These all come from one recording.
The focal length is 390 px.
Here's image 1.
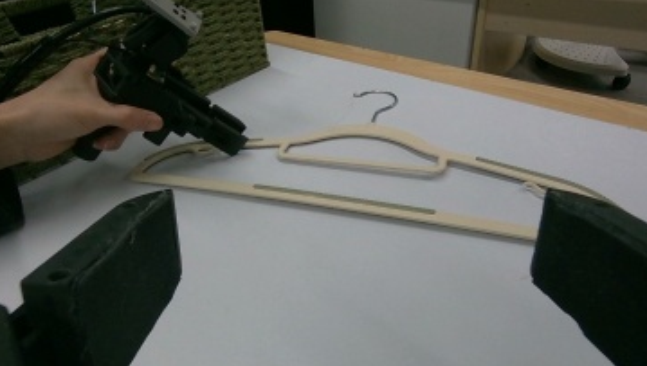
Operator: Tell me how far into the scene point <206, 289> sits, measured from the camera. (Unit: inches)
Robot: roughly 10.2 in
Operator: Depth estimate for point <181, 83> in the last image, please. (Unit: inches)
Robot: roughly 14.3 in
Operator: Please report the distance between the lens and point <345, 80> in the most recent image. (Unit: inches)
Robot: roughly 19.5 in
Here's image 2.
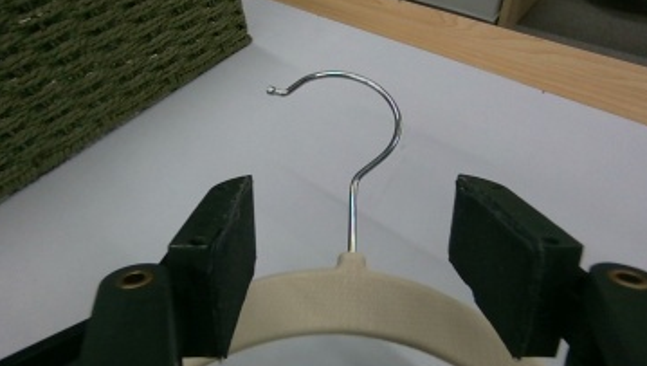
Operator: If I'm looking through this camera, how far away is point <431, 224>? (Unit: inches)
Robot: roughly 8.1 in
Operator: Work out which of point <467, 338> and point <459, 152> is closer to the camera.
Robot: point <467, 338>
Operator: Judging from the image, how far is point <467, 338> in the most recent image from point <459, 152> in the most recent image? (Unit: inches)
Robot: roughly 6.2 in
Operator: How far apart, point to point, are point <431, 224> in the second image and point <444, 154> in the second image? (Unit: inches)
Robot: roughly 2.0 in
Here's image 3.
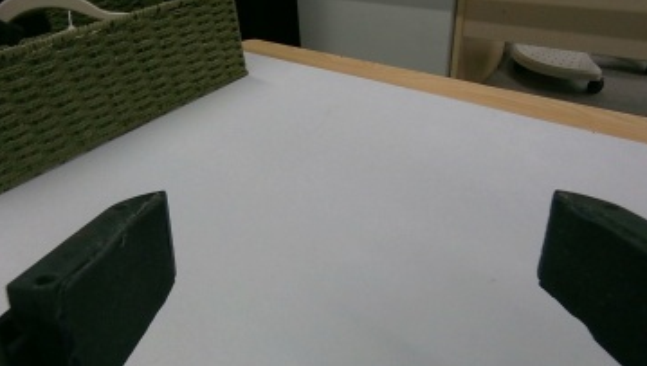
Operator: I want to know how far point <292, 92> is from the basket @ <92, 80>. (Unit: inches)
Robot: roughly 8.8 in
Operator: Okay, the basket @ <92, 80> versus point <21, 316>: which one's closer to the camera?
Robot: point <21, 316>
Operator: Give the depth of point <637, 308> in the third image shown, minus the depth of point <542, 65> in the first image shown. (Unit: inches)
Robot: -68.7 in
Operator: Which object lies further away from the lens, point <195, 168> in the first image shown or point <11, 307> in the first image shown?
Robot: point <195, 168> in the first image shown
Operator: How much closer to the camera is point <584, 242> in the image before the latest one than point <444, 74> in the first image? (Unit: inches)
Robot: 13.3 in
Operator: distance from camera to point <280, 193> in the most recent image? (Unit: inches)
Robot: roughly 13.4 in
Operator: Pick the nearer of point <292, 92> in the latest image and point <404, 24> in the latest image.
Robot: point <292, 92> in the latest image
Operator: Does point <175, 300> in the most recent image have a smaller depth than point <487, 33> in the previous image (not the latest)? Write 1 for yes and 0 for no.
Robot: 1
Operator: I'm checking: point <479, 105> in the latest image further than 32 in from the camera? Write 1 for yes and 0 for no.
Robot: 0
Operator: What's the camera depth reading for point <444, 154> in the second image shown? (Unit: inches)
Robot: roughly 9.2 in
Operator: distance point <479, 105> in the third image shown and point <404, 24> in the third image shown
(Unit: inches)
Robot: roughly 46.7 in
